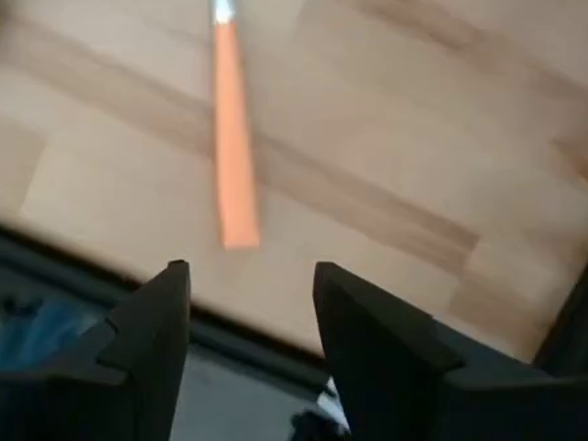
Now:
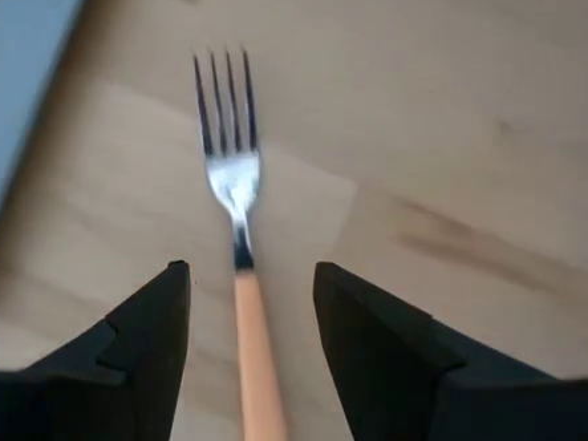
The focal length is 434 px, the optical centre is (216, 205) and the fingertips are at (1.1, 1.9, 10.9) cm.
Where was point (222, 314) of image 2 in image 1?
[199, 61]
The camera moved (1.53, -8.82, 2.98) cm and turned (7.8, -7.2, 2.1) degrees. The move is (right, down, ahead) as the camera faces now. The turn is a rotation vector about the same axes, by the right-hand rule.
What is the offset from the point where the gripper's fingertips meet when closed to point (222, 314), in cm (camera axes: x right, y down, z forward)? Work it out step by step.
Same point in image 1: (199, 61)
Lens distortion: small
Corrected for the turn = (199, 61) rotated by (-7.8, 7.2, -2.1) degrees = (249, 124)
Parallax in y = 124 - 314 = -190 px
Pixels from centre = 124 - 205 = -81 px
Depth = (focal length · move down - pixels from centre · move ahead) / parallax = (434 · (-8.82) - (-81) · 2.98) / (-190) = (-3827.88 - (-241.38)) / (-190) = -3586.5 / (-190) = 18.9 cm
Right of the camera = (x - centre x) · depth / focal length = (222 - 216) · 18.9 / 434 = 0.3 cm
Down from the camera = (y - centre y) · depth / focal length = (314 - 205) · 18.9 / 434 = 4.7 cm
From the fingertips = (right, down, depth) - fingertips = (0.3, 4.7, 18.9) - (1.1, 1.9, 10.9) = (-0.8, 2.8, 8.0) cm
Is that point where the fingertips would close? no
